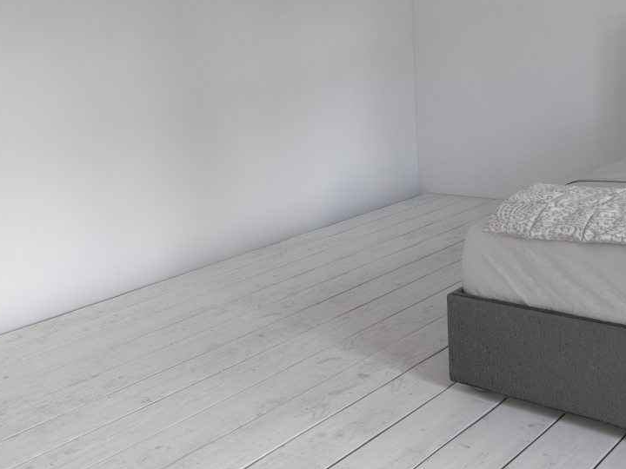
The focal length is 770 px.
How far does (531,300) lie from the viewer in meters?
2.17

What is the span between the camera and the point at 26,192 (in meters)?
3.21

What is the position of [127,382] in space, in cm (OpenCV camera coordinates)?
(-63, 50, 260)

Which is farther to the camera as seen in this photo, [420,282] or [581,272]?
[420,282]

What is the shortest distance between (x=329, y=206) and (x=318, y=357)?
2.09 meters

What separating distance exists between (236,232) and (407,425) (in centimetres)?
212

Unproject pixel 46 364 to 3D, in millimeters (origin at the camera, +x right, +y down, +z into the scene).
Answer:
(-982, 479, 2798)

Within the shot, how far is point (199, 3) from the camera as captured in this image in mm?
3782

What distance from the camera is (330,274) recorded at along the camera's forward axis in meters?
3.66

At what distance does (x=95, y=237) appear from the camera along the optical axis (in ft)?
11.4

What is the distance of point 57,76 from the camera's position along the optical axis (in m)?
3.25

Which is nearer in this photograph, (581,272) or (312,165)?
(581,272)

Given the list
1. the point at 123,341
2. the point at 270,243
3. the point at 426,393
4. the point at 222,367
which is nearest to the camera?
the point at 426,393

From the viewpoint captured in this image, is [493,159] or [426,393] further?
[493,159]

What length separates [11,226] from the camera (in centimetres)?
317

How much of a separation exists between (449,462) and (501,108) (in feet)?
10.7

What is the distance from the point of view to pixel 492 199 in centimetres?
504

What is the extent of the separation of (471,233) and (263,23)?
7.49 ft

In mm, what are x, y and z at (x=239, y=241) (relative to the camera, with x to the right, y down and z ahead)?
(-400, 35, 4180)

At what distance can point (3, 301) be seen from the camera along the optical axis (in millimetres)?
3186

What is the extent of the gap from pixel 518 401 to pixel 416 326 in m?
0.67

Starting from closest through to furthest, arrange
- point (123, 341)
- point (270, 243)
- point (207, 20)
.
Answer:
point (123, 341) → point (207, 20) → point (270, 243)

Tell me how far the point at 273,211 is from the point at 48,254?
141 centimetres
